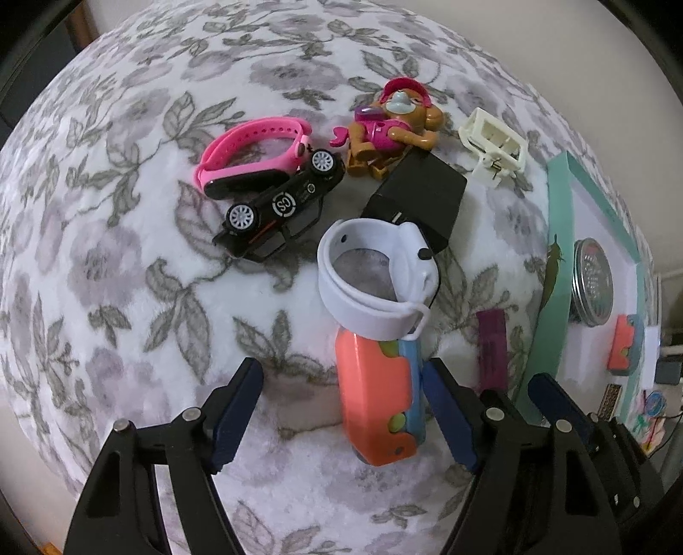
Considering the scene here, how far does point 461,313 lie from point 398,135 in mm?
106

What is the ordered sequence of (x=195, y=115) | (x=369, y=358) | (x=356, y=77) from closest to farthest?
(x=369, y=358) < (x=195, y=115) < (x=356, y=77)

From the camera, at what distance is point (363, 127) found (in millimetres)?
124

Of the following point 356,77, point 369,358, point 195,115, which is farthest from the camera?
point 356,77

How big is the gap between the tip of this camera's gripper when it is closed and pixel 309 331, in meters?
0.022

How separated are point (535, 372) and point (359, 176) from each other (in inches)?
6.62

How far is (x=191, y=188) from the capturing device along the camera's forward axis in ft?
0.413

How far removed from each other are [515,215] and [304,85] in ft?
0.612

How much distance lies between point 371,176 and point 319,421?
138 mm

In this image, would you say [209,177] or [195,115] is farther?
[195,115]

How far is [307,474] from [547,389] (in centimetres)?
13.8

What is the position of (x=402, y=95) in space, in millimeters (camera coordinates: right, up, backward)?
(36, 115, -117)

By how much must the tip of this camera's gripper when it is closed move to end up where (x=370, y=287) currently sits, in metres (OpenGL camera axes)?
(0.016, 0.038, -0.004)

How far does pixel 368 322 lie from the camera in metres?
0.097

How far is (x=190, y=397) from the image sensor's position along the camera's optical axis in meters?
0.112

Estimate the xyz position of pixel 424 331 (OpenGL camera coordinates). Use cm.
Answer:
(4.6, -2.0, -13.6)

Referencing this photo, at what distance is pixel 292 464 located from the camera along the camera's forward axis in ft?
0.378

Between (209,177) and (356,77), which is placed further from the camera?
(356,77)

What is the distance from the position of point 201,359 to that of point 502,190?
22.8 cm

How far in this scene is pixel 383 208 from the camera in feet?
0.380

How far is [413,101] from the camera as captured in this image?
0.405ft

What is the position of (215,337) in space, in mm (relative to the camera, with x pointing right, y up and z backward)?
(-62, -22, -119)

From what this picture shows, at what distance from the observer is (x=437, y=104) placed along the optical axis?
0.165 metres

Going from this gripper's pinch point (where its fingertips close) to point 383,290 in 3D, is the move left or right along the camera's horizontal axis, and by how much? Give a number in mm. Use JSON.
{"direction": "right", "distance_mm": 23}

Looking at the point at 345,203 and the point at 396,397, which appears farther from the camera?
the point at 345,203

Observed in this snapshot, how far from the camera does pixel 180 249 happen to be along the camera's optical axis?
121 mm

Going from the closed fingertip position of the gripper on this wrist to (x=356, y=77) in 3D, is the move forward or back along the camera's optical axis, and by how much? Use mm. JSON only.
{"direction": "forward", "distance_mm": 26}
